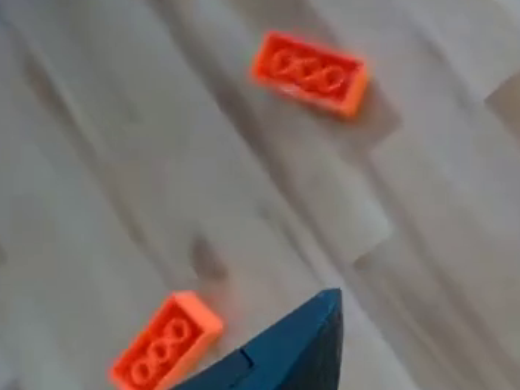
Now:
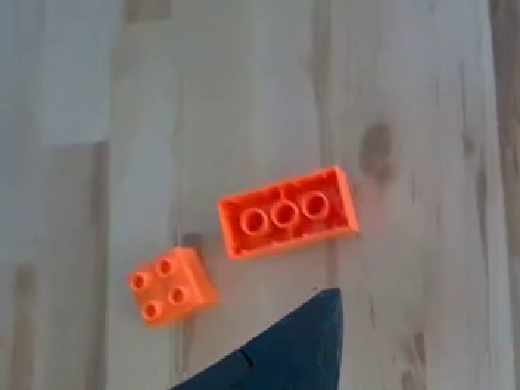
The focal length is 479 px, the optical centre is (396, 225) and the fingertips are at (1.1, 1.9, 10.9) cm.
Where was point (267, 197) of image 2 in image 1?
[141, 347]
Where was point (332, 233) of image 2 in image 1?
[198, 342]
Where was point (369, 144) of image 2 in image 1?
[197, 257]
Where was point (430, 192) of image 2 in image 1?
[261, 267]
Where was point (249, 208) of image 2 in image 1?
[134, 363]
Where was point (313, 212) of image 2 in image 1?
[179, 336]
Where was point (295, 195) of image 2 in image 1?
[160, 330]
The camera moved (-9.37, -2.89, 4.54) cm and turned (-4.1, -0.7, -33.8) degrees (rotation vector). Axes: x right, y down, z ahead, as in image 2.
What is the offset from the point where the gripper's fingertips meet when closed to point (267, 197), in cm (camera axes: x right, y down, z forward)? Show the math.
Same point in image 1: (141, 347)
Lens distortion: small
Corrected for the turn = (141, 347) rotated by (4.1, 0.7, 33.8) degrees = (134, 154)
Parallax in x = 134 - 267 = -133 px
Pixels from centre = 134 - 396 = -262 px
Depth = (focal length * move right - pixels from centre * move ahead) / parallax = (479 * (-9.37) - (-262) * 4.54) / (-133) = (-4488.23 - (-1189.48)) / (-133) = -3298.75 / (-133) = 24.8 cm
Right of the camera = (x - centre x) * depth / focal length = (267 - 396) * 24.8 / 479 = -6.7 cm
Down from the camera = (y - centre y) * depth / focal length = (197 - 225) * 24.8 / 479 = -1.4 cm
From the fingertips = (right, down, depth) - fingertips = (-6.7, -1.4, 24.8) - (1.1, 1.9, 10.9) = (-7.8, -3.3, 13.9) cm
Between the fingers? no
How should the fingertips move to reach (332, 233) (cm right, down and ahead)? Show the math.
Same point in image 1: (198, 342)
Lens distortion: small
Corrected for the turn = (198, 342) rotated by (4.1, 0.7, 33.8) degrees = (184, 182)
Parallax in x = 184 - 332 = -148 px
Pixels from centre = 184 - 396 = -212 px
Depth = (focal length * move right - pixels from centre * move ahead) / parallax = (479 * (-9.37) - (-212) * 4.54) / (-148) = (-4488.23 - (-962.48)) / (-148) = -3525.75 / (-148) = 23.8 cm
Right of the camera = (x - centre x) * depth / focal length = (332 - 396) * 23.8 / 479 = -3.2 cm
Down from the camera = (y - centre y) * depth / focal length = (233 - 225) * 23.8 / 479 = 0.4 cm
From the fingertips = (right, down, depth) - fingertips = (-3.2, 0.4, 23.8) - (1.1, 1.9, 10.9) = (-4.3, -1.5, 12.9) cm
Between the fingers? no
